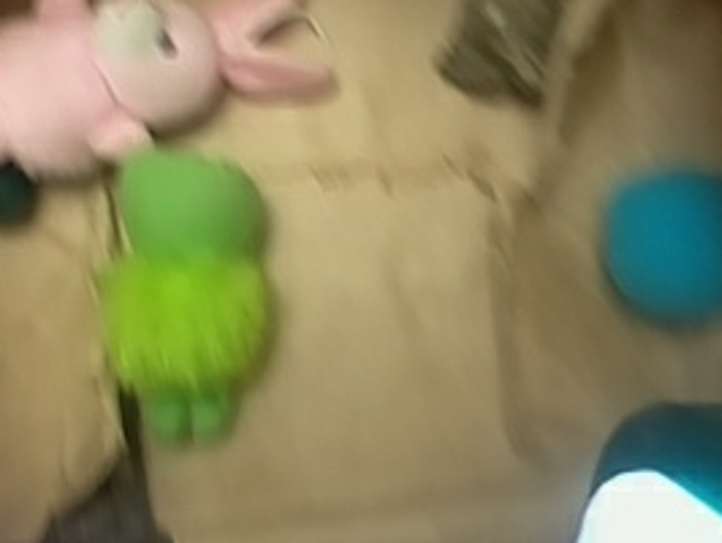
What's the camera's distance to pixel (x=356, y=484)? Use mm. It's 257 millimetres away.
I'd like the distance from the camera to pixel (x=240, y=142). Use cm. That's 26.0 centimetres.
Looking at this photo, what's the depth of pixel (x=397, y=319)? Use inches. About 10.2 inches.
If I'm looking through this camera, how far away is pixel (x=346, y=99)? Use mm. Roughly 263 millimetres from the viewpoint.
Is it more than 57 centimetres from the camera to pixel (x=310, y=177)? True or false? False.
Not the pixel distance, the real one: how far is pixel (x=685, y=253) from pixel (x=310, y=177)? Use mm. The distance is about 101 millimetres.
